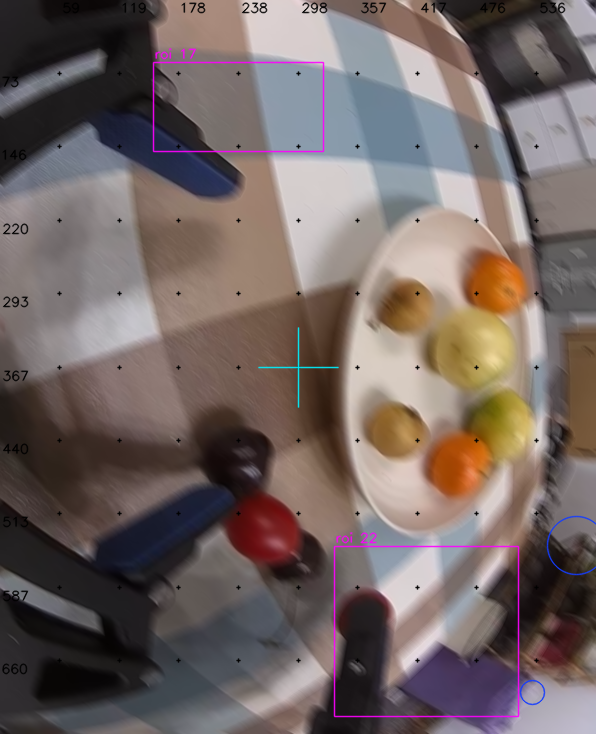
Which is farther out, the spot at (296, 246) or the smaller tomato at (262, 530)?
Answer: spot at (296, 246)
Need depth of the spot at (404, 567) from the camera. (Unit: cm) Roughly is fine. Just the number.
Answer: 27
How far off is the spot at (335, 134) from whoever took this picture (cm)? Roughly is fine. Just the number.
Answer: 20
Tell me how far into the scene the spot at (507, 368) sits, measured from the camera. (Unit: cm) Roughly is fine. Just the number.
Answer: 22
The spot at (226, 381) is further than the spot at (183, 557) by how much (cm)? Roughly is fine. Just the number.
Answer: 9
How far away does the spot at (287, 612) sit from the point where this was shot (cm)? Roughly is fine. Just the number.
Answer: 20
